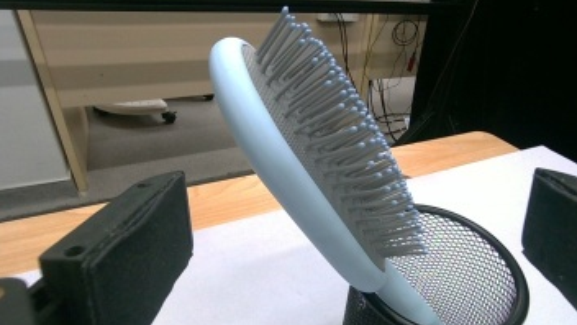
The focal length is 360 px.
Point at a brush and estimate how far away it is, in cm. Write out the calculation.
Pixel: (310, 141)
Opposite edges: (288, 213), (389, 151)
Size in pixels = sqrt((389 - 288)^2 + (213 - 151)^2) = 119 px
Real size ≈ 4.0 cm
Distance from the camera = focal length * real size / size in pixels = 360 * 4.0 / 119 = 12.1 cm
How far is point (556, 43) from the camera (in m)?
1.211
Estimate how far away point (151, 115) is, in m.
1.850
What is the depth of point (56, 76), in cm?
109.5
